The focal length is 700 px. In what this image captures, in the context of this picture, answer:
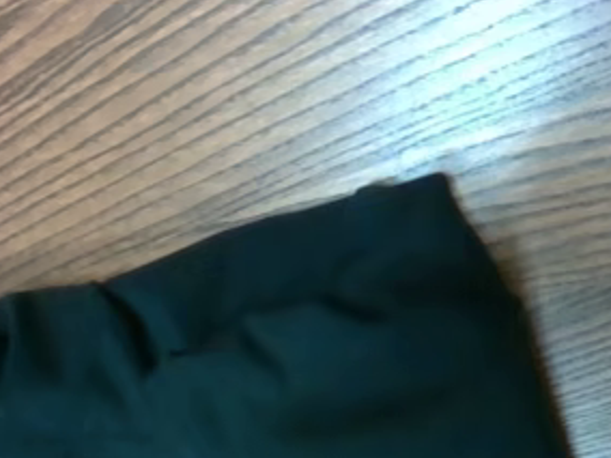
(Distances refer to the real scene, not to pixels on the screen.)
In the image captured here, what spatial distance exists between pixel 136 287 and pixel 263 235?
0.058 meters

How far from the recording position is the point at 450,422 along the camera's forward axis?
0.244m

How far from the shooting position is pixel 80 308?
0.977ft

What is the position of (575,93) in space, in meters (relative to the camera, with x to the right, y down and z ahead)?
(0.101, -0.050, 0.254)

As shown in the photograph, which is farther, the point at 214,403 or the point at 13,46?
the point at 13,46

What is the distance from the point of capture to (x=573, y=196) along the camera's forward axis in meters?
0.259

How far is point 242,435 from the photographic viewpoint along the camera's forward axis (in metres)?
0.258

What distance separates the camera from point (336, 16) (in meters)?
0.278

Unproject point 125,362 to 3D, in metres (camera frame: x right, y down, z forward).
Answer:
(-0.072, 0.054, 0.285)

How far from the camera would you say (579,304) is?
0.264 metres

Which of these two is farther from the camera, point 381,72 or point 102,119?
point 102,119

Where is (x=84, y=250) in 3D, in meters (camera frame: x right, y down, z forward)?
(-0.101, 0.010, 0.330)

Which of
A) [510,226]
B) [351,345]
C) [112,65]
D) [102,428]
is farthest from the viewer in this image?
[112,65]

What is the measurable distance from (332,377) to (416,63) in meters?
0.124

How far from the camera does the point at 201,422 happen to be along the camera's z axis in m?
0.264

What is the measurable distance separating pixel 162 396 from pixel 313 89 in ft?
0.445

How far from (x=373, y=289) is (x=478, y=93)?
0.086 m

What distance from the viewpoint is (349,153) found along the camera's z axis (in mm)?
284

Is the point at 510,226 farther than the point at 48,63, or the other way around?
the point at 48,63

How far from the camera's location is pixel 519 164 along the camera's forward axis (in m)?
0.264

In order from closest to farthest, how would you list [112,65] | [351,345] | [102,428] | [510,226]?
[351,345] → [510,226] → [102,428] → [112,65]

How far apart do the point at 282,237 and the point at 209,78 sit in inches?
2.90

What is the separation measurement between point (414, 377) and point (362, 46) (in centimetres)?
13.0
